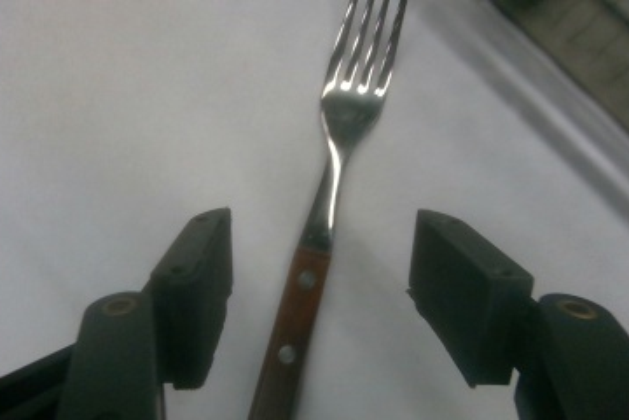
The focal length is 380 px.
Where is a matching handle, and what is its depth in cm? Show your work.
Position in the image: (276, 392)
Edges: (273, 332), (307, 340)
Size in the image = sqrt((307 - 273)^2 + (340 - 332)^2) = 35 px
Real size: about 1.3 cm
Distance = focal length * real size / size in the image = 380 * 1.3 / 35 = 14.1 cm
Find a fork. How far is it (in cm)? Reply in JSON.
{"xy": [353, 91], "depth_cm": 15.0}
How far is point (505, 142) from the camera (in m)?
0.146
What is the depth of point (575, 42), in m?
0.131
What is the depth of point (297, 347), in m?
0.143
